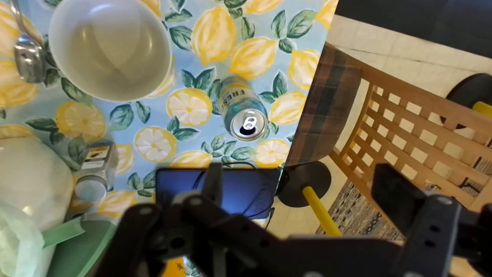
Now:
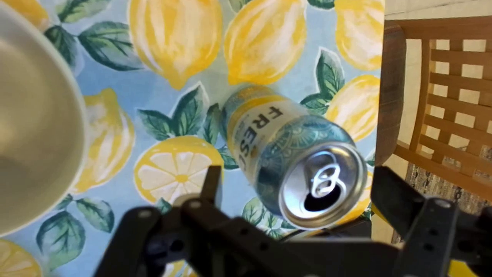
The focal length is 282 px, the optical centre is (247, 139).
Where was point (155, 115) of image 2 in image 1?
[188, 74]
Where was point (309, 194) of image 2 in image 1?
[242, 126]
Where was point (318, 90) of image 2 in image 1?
[271, 90]
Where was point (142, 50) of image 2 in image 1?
[194, 43]
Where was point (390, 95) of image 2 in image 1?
[338, 113]
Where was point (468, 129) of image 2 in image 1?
[375, 152]
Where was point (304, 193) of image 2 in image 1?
[240, 125]
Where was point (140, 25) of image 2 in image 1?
[198, 32]
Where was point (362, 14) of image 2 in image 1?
[304, 61]
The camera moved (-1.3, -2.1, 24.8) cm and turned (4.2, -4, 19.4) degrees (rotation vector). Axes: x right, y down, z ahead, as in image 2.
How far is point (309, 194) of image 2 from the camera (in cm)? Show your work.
Match in image 1: (242, 126)
Lens distortion: small
Without the rotation = (242, 126) rotated by (-4.2, 4, -19.4) degrees = (261, 145)
Disparity in y = 145 - 194 = -49 px
Pixels from centre = 145 - 139 = 6 px
Depth = (focal length · move down - pixels from centre · move ahead) / disparity = (282 · (-2.1) - 6 · 24.8) / (-49) = (-592.2 - 148.8) / (-49) = -741 / (-49) = 15.1 cm
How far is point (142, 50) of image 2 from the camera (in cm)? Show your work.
Match in image 1: (194, 43)
Lens distortion: small
Without the rotation = (194, 43) rotated by (-4.2, 4, -19.4) degrees = (190, 85)
Disparity in x = 190 - 142 = 48 px
Pixels from centre = 190 - 247 = -57 px
Depth = (focal length · move right - pixels from centre · move ahead) / disparity = (282 · (-1.3) - (-57) · 24.8) / 48 = (-366.6 - (-1413.6)) / 48 = 1047 / 48 = 21.8 cm
